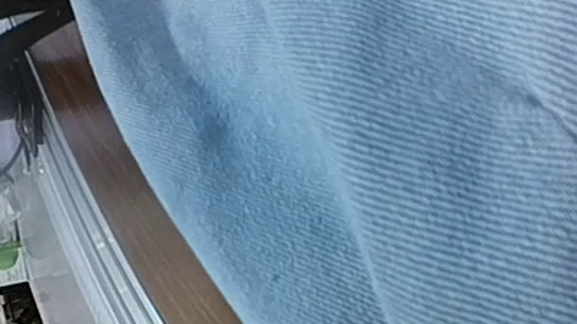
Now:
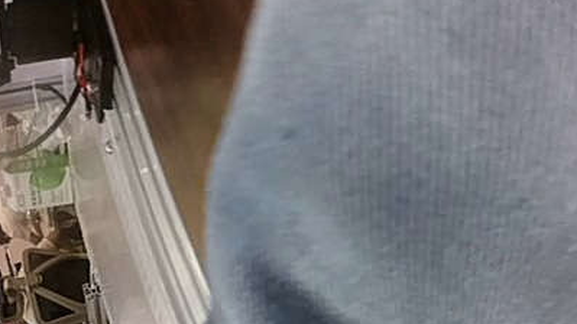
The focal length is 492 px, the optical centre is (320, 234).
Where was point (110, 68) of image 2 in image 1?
[40, 111]
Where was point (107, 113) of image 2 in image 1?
[40, 147]
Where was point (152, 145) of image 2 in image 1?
[64, 139]
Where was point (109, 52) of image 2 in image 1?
[37, 101]
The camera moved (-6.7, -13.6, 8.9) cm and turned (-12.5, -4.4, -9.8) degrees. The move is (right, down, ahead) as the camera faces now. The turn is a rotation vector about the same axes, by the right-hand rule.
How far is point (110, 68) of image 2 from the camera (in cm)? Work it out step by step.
In image 1: (40, 111)
Lens distortion: too large to triangulate
Depth ≈ 30.6 cm
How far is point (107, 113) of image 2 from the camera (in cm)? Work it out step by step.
In image 1: (40, 147)
Lens distortion: too large to triangulate
Depth ≈ 34.1 cm
